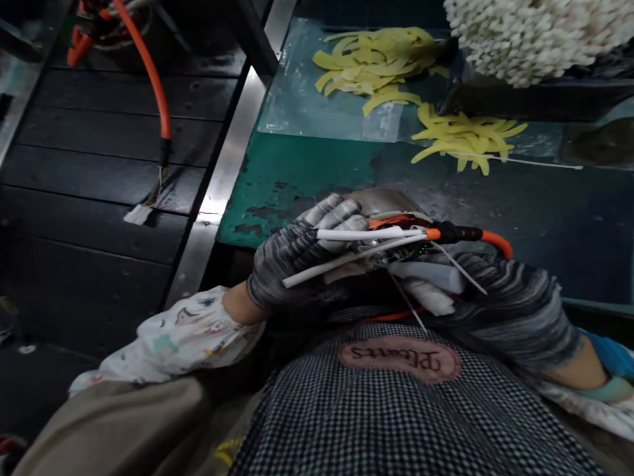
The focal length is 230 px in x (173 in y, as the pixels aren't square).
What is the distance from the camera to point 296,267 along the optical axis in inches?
6.94

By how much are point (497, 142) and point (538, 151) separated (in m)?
0.051

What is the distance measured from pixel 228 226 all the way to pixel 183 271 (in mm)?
114

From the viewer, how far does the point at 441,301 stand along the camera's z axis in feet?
0.585

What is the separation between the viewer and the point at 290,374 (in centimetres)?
22.5

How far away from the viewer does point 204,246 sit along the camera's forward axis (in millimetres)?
345

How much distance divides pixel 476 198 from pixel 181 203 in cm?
42.1

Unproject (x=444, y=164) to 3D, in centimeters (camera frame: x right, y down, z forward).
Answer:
(17.0, -13.0, 29.5)

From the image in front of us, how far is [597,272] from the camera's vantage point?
0.256 meters

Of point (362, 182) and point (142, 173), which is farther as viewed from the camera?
point (142, 173)

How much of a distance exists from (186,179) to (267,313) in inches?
11.73

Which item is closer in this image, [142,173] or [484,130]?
[484,130]

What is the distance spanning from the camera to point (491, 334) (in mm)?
166

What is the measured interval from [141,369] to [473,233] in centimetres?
36.0

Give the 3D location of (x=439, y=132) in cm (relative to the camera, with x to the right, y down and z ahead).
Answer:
(16.4, -18.7, 29.7)

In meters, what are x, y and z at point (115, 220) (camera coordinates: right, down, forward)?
(-0.327, -0.039, 0.385)

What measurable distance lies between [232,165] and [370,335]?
0.372m

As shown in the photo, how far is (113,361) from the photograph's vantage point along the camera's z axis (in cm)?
26.1

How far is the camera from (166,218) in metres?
0.365

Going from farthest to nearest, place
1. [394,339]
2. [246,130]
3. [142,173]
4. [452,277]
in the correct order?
[142,173] > [246,130] > [394,339] > [452,277]

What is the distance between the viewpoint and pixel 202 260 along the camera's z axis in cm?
34.4

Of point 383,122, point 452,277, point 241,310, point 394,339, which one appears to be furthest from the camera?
point 383,122

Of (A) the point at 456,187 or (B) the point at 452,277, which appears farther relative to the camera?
(A) the point at 456,187
